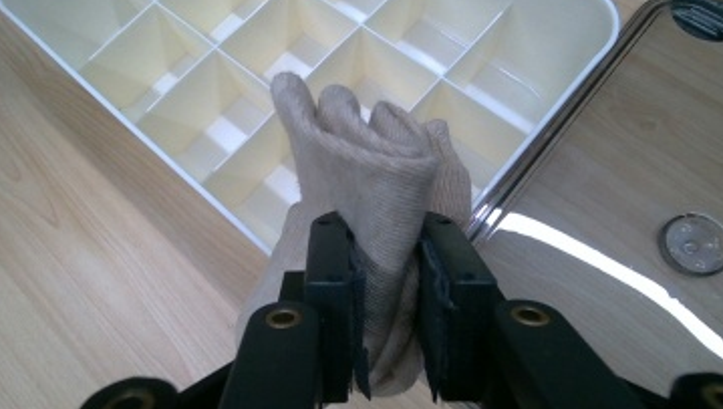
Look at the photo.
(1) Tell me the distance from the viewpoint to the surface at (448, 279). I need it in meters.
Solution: 0.074
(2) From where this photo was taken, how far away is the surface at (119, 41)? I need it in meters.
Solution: 0.262
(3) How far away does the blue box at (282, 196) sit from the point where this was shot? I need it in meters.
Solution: not in view
